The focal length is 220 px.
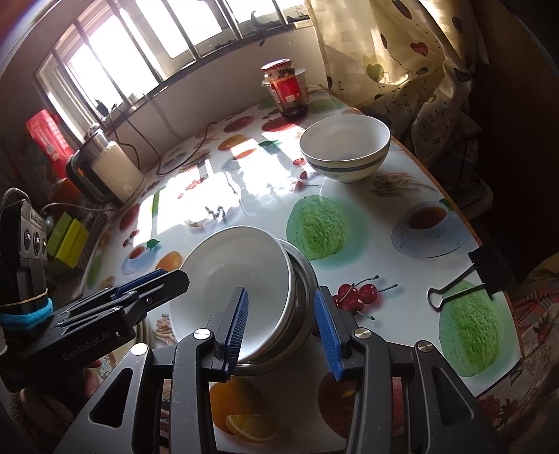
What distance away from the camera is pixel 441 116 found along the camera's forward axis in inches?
13.30

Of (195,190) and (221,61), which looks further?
(221,61)

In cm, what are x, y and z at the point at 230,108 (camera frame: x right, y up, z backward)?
(-15.7, 41.4, -59.1)

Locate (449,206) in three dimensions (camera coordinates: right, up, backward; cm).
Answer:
(19.6, 3.5, -18.9)

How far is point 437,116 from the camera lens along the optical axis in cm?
34.5

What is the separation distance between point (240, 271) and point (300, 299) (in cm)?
5.9

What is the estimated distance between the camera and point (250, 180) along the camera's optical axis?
34.0 cm

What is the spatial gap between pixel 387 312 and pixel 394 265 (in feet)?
0.154

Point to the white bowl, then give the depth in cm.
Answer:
[238, 276], 17.7 cm

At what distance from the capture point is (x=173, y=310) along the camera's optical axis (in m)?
0.162

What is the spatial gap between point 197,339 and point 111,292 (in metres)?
0.141

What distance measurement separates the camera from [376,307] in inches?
6.68

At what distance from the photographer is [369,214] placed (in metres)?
0.226

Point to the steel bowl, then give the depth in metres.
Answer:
(302,307), 0.147 metres

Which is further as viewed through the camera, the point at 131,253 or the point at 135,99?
the point at 135,99

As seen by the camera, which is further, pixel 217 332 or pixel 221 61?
pixel 221 61

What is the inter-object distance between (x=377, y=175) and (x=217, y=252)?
0.709 feet

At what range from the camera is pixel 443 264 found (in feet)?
0.531

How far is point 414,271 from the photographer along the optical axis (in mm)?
172

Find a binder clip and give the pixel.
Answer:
[465, 279]
